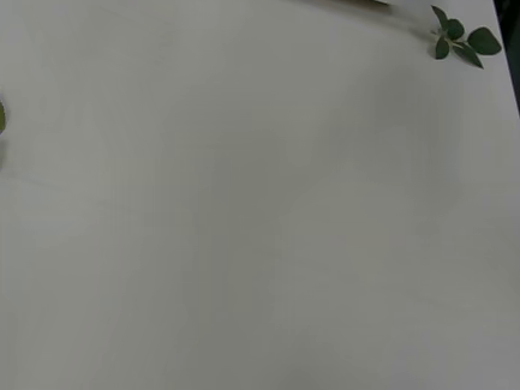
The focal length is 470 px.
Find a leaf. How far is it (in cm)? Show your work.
Position in the image: (484, 41)
Edges: (473, 31), (495, 53)
Span in the image = √((495 - 473)² + (53 - 31)²) = 31 px
True span ≈ 5.1 cm
Depth = focal length × true span / span in the image = 470 × 5.1 / 31 = 77.3 cm
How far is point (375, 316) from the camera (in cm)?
43.1
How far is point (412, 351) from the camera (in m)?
0.420
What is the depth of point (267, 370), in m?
0.381
